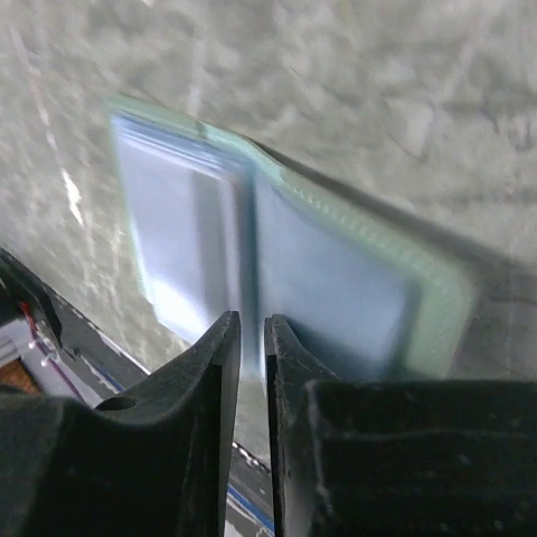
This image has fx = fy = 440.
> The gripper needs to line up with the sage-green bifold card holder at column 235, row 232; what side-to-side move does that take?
0.8 cm left
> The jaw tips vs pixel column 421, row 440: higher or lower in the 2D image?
higher
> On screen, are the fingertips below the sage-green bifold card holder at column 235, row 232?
yes
